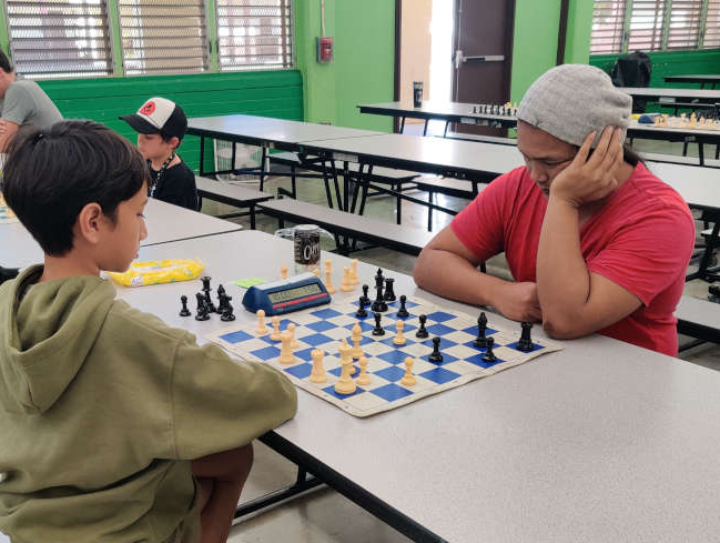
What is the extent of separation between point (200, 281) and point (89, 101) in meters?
5.76

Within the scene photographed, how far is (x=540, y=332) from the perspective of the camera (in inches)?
68.3

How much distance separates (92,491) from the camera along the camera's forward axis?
46.6 inches

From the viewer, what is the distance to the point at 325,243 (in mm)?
5637

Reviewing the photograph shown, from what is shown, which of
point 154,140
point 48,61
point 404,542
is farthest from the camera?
point 48,61

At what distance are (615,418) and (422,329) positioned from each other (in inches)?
19.0

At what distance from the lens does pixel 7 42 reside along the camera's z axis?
668cm

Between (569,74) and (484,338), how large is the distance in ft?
1.98

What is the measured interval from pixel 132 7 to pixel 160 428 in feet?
23.2

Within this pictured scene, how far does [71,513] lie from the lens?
1.17m

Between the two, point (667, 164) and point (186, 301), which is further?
point (667, 164)

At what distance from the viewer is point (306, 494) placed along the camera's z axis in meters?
2.48

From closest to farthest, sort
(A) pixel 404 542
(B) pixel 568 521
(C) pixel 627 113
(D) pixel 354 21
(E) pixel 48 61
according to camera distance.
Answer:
(B) pixel 568 521 → (C) pixel 627 113 → (A) pixel 404 542 → (E) pixel 48 61 → (D) pixel 354 21

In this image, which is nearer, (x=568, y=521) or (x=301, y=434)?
(x=568, y=521)

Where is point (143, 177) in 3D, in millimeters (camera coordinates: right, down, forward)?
(-376, -163, 1289)

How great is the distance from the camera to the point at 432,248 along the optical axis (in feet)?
6.68

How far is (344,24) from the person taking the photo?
868 cm

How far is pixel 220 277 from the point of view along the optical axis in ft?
7.08

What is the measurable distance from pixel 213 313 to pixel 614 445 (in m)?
1.00

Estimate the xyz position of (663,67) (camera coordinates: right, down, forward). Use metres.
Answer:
(4.94, -3.31, 12.51)

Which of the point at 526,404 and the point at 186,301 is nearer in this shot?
the point at 526,404

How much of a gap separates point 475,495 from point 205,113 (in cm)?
745

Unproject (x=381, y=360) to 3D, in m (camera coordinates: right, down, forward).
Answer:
(0.04, 0.19, 1.56)
